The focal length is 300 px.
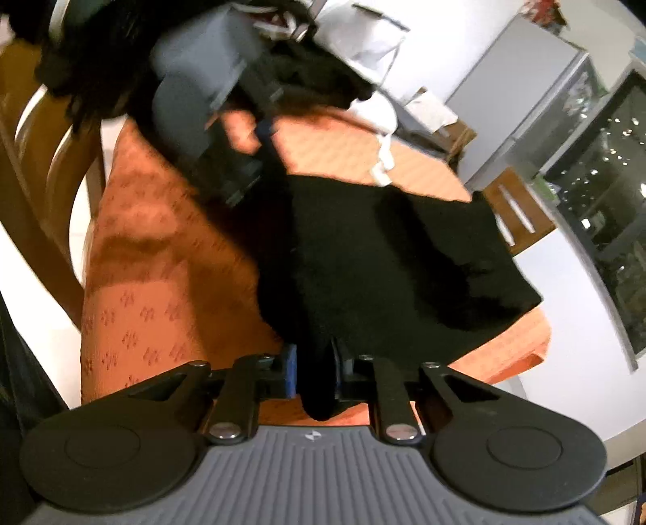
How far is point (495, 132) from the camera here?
123.8 cm

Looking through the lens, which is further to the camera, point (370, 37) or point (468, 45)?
point (468, 45)

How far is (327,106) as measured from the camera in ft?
1.51

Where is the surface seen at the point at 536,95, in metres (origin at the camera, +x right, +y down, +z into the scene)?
(1.099, -0.872, 0.996)

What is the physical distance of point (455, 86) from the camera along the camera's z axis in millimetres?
1371

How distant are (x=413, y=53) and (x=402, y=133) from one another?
34.79 inches

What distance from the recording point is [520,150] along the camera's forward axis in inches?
48.15

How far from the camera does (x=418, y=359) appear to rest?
0.26m

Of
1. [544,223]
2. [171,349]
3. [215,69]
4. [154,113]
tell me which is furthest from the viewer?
[544,223]

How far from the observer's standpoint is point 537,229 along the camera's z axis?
3.284 feet

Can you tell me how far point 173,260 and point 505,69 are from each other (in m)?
1.80

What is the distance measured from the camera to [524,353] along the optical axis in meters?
0.43

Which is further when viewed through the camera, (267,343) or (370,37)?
(370,37)

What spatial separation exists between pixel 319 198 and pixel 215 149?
0.548 ft

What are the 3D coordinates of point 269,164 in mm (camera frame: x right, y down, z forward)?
(-33, -78, 210)

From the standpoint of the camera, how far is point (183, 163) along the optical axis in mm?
135

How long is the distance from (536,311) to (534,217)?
741mm

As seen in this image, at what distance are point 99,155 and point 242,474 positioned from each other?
2.173 feet

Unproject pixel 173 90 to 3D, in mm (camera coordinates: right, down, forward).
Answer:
(-65, -83, 110)

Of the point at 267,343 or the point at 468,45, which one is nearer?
the point at 267,343

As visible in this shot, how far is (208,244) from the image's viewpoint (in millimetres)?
225

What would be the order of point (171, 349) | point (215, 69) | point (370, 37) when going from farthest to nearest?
point (370, 37)
point (171, 349)
point (215, 69)

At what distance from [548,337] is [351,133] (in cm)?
63.4
